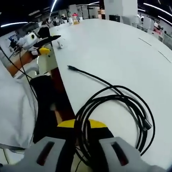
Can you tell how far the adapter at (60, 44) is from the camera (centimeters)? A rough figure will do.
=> Roughly 29 cm
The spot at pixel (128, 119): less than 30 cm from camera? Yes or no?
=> Yes
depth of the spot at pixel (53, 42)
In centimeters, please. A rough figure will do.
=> Roughly 40 cm
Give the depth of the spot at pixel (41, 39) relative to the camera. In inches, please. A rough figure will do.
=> Roughly 11 in
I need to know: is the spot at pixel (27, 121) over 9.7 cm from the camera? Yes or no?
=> Yes
